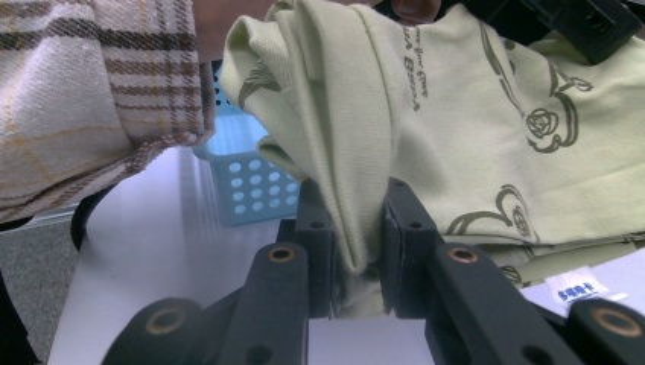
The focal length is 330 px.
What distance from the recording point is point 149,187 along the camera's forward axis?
1.094 ft

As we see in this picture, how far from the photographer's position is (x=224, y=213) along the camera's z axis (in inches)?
11.30

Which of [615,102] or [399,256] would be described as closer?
[399,256]

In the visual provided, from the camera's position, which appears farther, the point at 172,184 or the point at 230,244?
the point at 172,184

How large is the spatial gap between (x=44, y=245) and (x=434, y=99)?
1.339 meters

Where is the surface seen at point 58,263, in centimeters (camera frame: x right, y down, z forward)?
(-82.0, 25.5, 102.0)

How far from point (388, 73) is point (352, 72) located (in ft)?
0.035

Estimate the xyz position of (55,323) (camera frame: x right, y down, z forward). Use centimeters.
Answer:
(-72.0, 38.2, 88.7)

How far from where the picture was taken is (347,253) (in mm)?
84

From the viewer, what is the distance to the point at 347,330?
23.4cm

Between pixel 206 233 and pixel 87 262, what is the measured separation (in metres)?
0.093

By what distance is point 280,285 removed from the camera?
0.198ft

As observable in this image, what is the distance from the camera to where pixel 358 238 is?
0.274 ft

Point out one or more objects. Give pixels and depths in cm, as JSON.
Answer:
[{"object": "green cloth", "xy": [470, 98], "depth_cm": 16.9}]

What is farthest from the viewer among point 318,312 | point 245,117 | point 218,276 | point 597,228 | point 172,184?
point 245,117

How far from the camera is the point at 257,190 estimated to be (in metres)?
0.271

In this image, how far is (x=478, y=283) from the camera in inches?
2.39

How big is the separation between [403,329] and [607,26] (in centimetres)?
21.6
